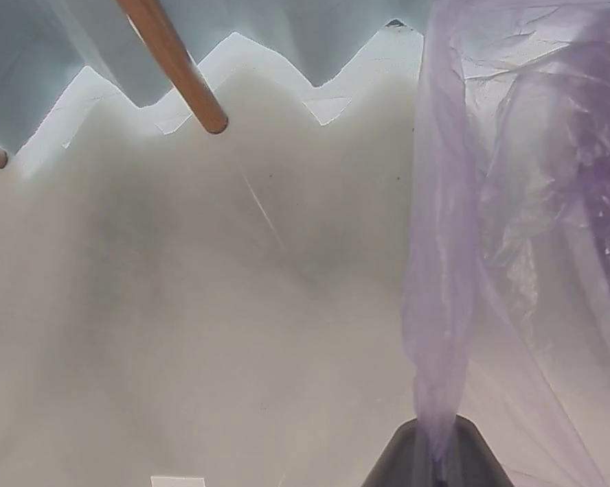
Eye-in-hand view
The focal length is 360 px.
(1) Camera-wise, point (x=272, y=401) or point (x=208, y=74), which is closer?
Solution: Point (x=272, y=401)
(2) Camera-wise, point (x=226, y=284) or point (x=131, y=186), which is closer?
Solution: Point (x=226, y=284)
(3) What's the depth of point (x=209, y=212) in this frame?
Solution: 15.7 inches
